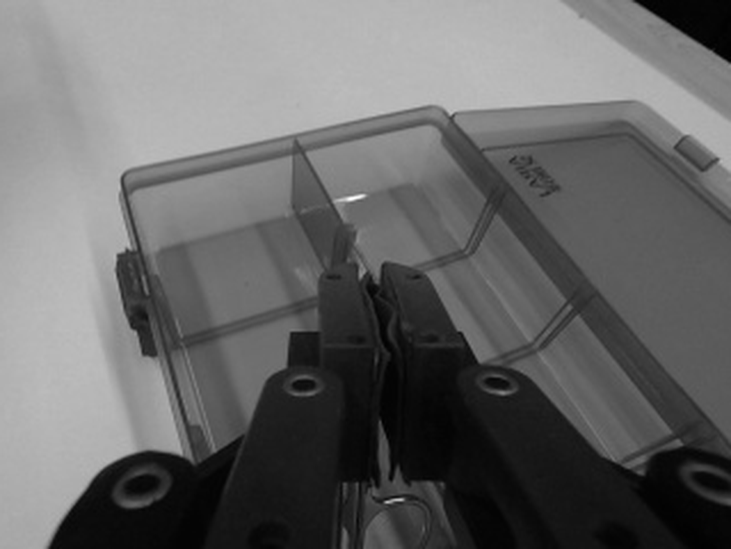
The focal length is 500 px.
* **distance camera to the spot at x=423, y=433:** 80 mm
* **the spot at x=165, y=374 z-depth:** 165 mm
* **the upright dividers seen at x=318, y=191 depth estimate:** 177 mm
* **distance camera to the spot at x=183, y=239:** 200 mm
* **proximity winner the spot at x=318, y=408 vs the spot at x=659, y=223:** The spot at x=318, y=408
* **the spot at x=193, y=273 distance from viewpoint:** 193 mm
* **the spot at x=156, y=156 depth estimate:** 228 mm
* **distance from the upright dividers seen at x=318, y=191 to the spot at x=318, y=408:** 123 mm
